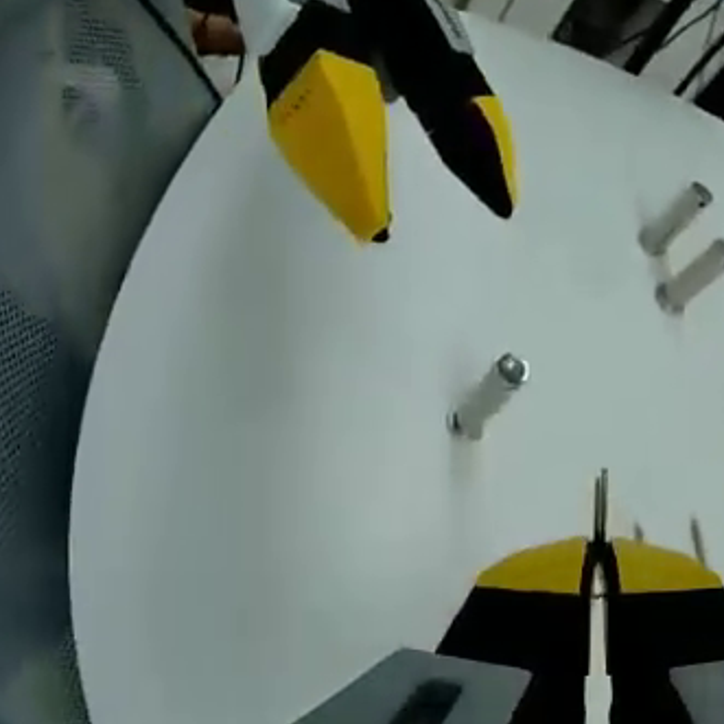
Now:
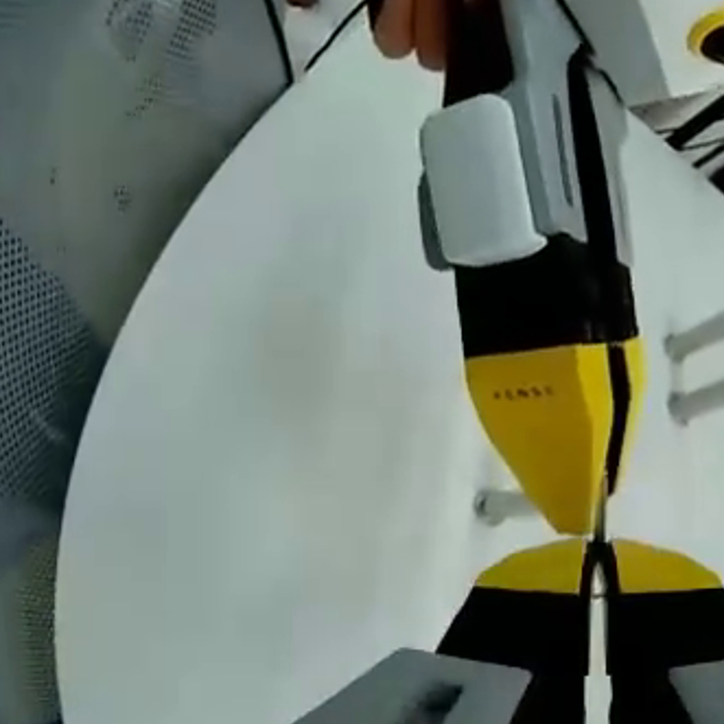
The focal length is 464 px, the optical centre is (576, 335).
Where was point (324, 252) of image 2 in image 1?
[269, 224]
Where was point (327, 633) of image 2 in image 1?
[310, 576]
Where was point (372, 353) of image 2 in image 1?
[324, 297]
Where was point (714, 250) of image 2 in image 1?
[683, 149]
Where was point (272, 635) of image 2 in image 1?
[257, 585]
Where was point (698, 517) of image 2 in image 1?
[718, 407]
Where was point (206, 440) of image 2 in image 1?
[181, 408]
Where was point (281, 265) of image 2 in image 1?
[231, 245]
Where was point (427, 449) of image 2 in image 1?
[389, 374]
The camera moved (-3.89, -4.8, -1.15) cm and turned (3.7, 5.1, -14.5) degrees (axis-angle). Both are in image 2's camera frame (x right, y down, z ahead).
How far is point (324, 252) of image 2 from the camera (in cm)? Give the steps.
Same point in image 1: (269, 224)
Lens distortion: too large to triangulate
Depth ≈ 20.9 cm
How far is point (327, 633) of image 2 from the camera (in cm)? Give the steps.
Same point in image 1: (310, 576)
Lens distortion: too large to triangulate
Depth ≈ 14.0 cm
